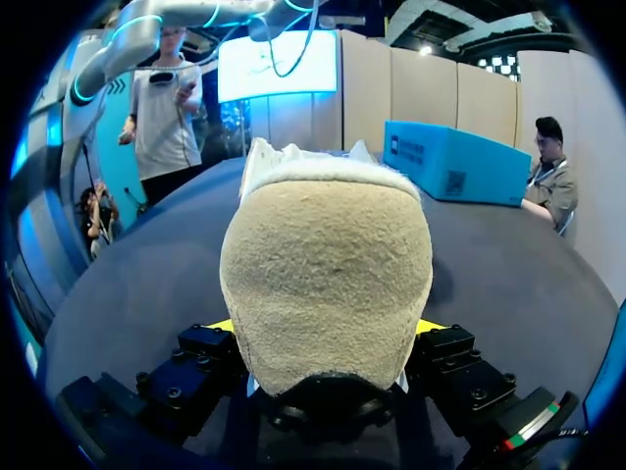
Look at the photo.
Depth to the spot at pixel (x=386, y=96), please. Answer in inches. I'd say 67.0 inches.
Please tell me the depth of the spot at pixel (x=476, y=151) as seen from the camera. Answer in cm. Estimated at 27.3 centimetres.
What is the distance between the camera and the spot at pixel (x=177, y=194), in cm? 46.1 centimetres from the camera.
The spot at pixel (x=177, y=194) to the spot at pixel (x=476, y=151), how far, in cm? Around 69.3 centimetres, point to point.
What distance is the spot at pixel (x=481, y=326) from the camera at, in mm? Roughly 114 millimetres.
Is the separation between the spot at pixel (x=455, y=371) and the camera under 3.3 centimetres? no
